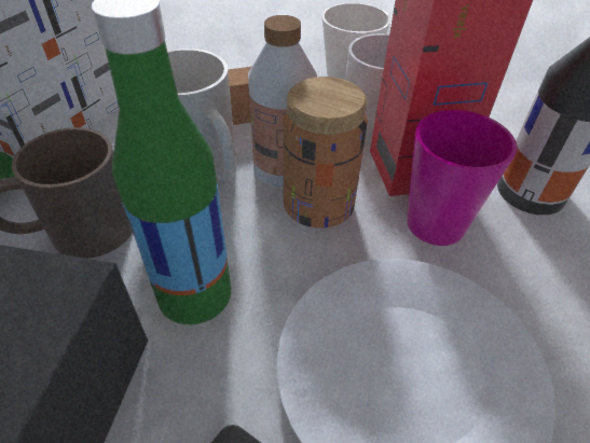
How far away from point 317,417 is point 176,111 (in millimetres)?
209

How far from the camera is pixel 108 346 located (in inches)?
11.56

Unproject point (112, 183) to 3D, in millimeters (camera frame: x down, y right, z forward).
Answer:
(-30, -147, 385)

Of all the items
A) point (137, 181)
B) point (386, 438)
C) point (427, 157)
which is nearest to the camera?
point (137, 181)

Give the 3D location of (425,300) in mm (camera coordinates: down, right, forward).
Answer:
(63, 104, 379)

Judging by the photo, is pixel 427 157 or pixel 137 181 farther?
pixel 427 157

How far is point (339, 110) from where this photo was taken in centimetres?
36.0

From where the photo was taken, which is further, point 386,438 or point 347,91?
point 347,91

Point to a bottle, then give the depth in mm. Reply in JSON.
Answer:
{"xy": [272, 91], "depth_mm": 402}

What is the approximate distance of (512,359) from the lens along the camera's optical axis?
340mm

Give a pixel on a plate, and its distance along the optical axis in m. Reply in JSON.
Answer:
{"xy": [415, 388], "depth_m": 0.332}

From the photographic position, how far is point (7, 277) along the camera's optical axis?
27.9 cm

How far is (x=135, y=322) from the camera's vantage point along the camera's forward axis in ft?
1.080

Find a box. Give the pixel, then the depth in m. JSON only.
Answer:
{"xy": [447, 42], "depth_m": 0.360}

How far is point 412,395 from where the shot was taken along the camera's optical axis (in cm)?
32.8

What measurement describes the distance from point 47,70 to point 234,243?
25.2 cm

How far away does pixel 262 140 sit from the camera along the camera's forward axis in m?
0.444

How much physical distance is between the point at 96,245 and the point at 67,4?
9.39 inches

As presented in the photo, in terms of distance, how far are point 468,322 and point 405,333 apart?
0.164 ft

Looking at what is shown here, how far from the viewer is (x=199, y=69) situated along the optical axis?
457 millimetres
